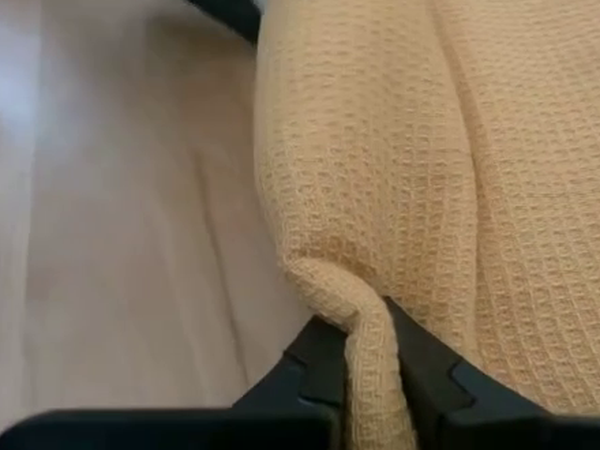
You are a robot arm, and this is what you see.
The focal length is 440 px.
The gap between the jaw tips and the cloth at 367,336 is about 2.9 cm.
